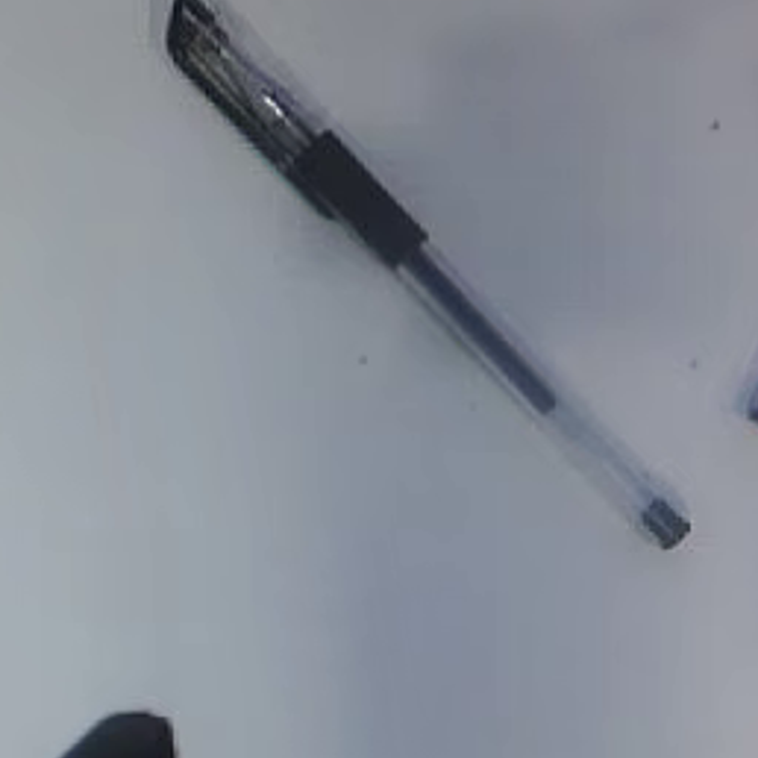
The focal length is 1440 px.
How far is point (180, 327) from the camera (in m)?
0.29
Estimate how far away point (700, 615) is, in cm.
31.5
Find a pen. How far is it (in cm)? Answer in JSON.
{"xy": [210, 42], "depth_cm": 29.1}
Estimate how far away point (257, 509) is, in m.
0.30
